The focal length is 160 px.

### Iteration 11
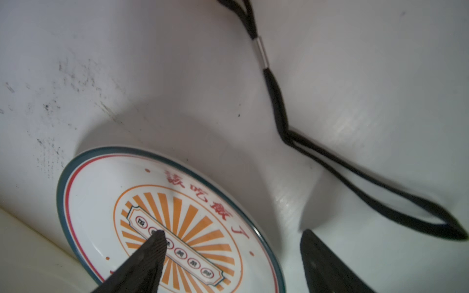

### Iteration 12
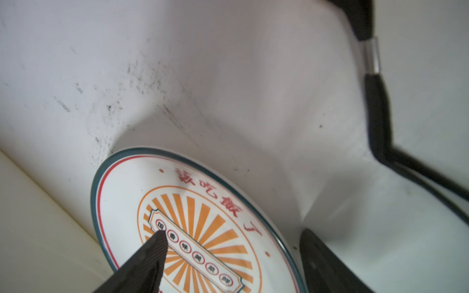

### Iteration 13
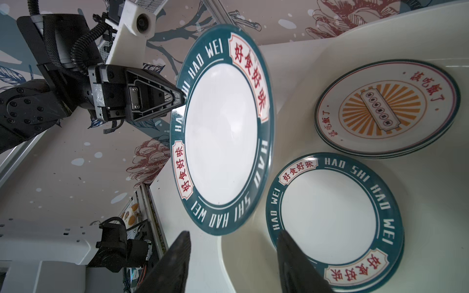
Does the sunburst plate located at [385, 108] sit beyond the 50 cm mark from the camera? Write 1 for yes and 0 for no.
0

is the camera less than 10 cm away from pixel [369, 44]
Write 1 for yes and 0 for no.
0

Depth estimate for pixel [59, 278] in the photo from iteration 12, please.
15.1 cm

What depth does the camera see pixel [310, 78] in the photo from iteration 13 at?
32.8 cm

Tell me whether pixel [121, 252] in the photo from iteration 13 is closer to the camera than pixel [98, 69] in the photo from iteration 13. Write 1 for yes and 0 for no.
0

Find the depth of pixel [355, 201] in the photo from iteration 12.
7.9 cm

